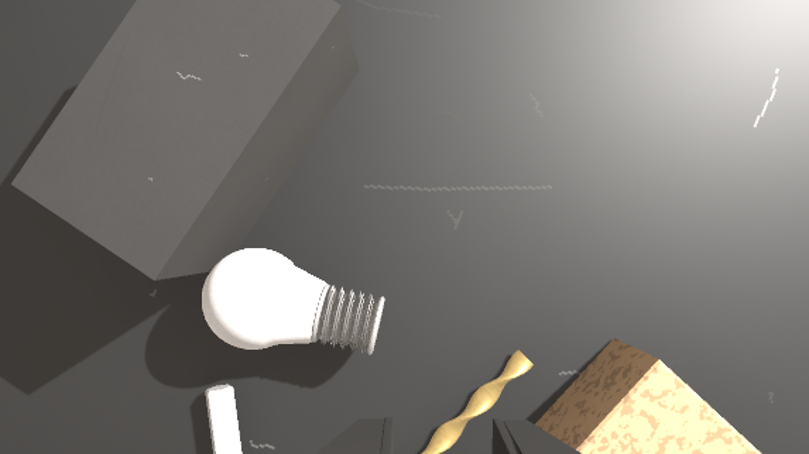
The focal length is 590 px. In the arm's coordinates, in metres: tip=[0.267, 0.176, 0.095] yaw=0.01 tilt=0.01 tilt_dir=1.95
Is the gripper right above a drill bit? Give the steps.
Drill bit: at (456, 426)
Where the gripper would land: (436, 415)
Error right in the picture ~ 0.006 m
Error up in the picture ~ -0.002 m
Picture right, in the arm's axes = (cos(yaw), sin(yaw)) = (cos(0.01), sin(0.01)) = (1.000, 0.010)
Picture up, in the arm's axes = (-sin(yaw), cos(yaw)) = (-0.010, 1.000)
Move = error right * picture right + error up * picture up = 0.006 * (1.000, 0.010) + (-0.002) * (-0.010, 1.000) = (0.006, -0.002) m
Goal = tip + move = (0.267, 0.176) + (0.006, -0.002) = (0.273, 0.174) m
Length of the move = sqrt(0.006**2 + (-0.002)**2) = 0.006 m
Lined up (within 0.02 m)? 0.006 < 0.02, so yes
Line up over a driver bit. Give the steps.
Driver bit: at (228, 453)
Where the gripper would land: (436, 415)
Error right in the picture ~ -0.060 m
Error up in the picture ~ -0.010 m
Picture right, in the arm's axes = (cos(yaw), sin(yaw)) = (cos(0.01), sin(0.01)) = (1.000, 0.010)
Picture up, in the arm's axes = (-sin(yaw), cos(yaw)) = (-0.010, 1.000)
Move = error right * picture right + error up * picture up = -0.060 * (1.000, 0.010) + (-0.010) * (-0.010, 1.000) = (-0.060, -0.011) m
Goal = tip + move = (0.267, 0.176) + (-0.060, -0.011) = (0.207, 0.165) m
Length of the move = sqrt((-0.060)**2 + (-0.011)**2) = 0.061 m
Lined up to begin with (within 0.02 m)? 0.061 >= 0.02, so no
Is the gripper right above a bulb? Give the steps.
Bulb: at (283, 305)
Where the gripper would land: (436, 415)
Error right in the picture ~ -0.042 m
Error up in the picture ~ 0.035 m
Picture right, in the arm's axes = (cos(yaw), sin(yaw)) = (cos(0.01), sin(0.01)) = (1.000, 0.010)
Picture up, in the arm's axes = (-sin(yaw), cos(yaw)) = (-0.010, 1.000)
Move = error right * picture right + error up * picture up = -0.042 * (1.000, 0.010) + 0.035 * (-0.010, 1.000) = (-0.042, 0.035) m
Goal = tip + move = (0.267, 0.176) + (-0.042, 0.035) = (0.225, 0.211) m
Length of the move = sqrt((-0.042)**2 + 0.035**2) = 0.055 m
Lined up (within 0.02 m)? 0.055 >= 0.02, so no
